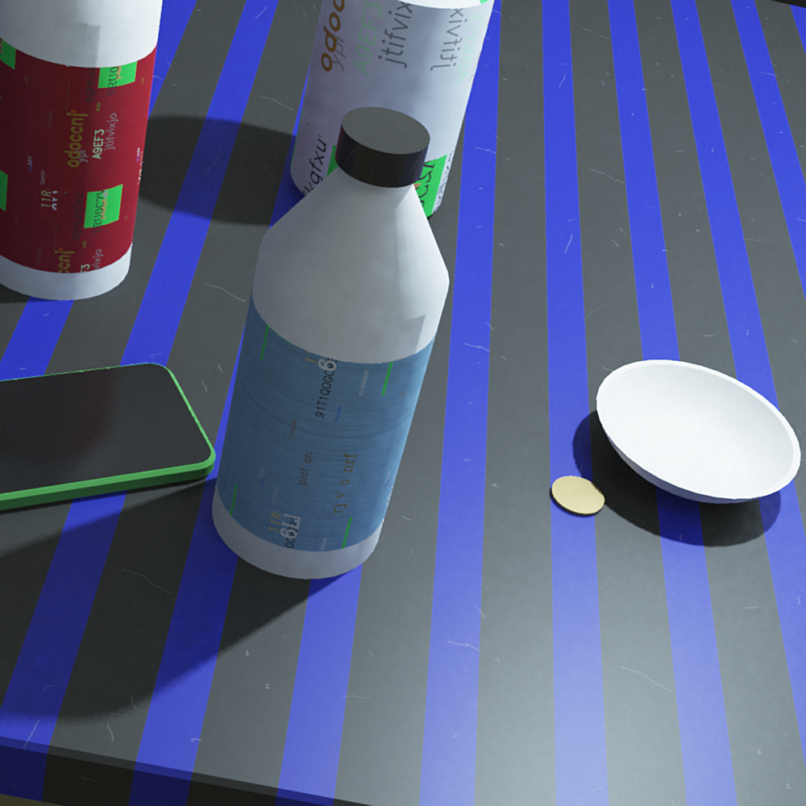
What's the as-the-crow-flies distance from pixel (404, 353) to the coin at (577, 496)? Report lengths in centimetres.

16.0

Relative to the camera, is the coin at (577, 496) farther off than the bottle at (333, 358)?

Yes

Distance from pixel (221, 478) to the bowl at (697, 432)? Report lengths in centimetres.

23.9

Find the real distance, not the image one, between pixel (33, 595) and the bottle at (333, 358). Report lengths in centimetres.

14.3

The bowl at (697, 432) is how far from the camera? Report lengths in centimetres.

72.3

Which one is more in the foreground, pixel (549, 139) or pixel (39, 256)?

pixel (39, 256)

